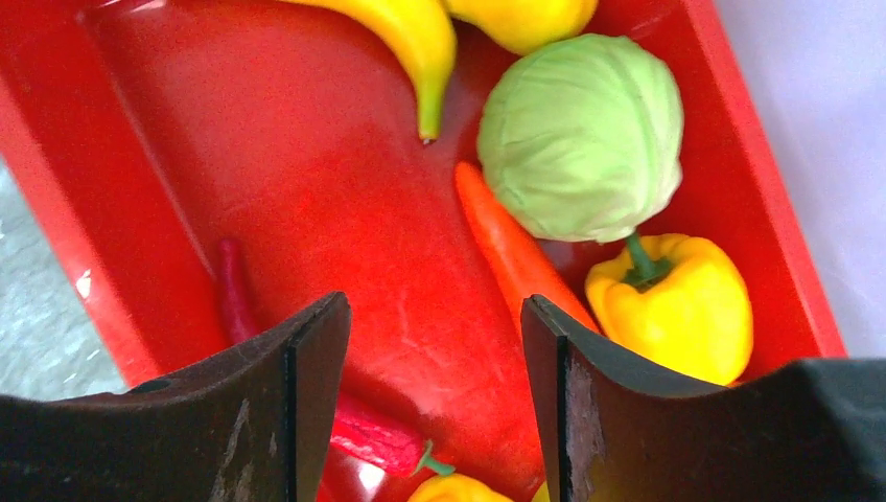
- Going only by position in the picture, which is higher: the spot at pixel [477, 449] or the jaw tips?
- the jaw tips
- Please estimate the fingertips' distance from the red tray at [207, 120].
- 0.181 m
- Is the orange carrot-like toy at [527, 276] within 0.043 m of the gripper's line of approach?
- no
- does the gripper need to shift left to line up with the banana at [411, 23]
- yes
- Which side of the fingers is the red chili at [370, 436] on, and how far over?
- left 0.036 m
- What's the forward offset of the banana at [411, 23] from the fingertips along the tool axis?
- 0.148 m
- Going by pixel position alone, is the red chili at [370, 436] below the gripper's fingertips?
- yes
